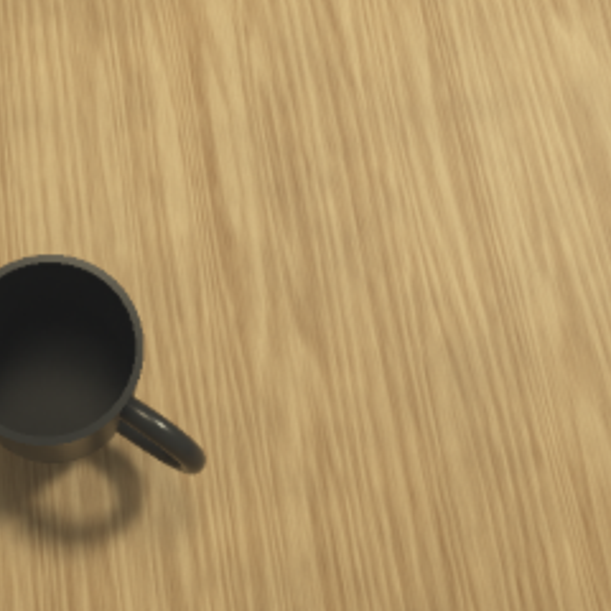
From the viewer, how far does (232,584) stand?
1.490ft

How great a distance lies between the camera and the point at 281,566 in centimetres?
45.9

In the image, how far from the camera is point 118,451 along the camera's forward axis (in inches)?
17.96

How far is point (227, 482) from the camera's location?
1.517ft

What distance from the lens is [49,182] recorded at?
0.475 meters

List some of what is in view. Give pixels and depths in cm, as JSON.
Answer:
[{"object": "mug", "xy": [59, 365], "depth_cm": 45.5}]

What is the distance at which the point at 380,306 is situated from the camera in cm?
49.2

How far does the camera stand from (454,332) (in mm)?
496

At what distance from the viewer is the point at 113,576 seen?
445mm
